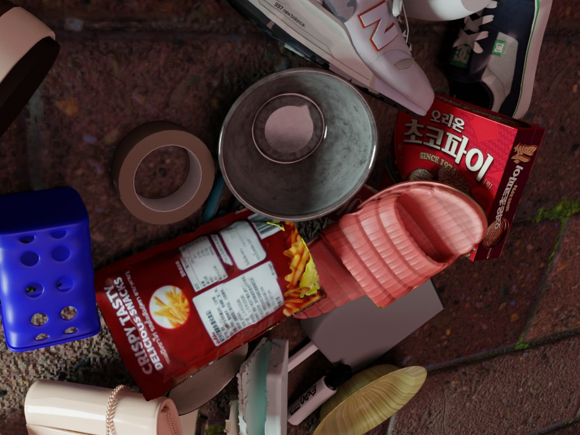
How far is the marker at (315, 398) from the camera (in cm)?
75.0
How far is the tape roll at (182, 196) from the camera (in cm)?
54.2
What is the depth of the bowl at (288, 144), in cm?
54.5
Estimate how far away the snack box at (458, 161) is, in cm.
60.1
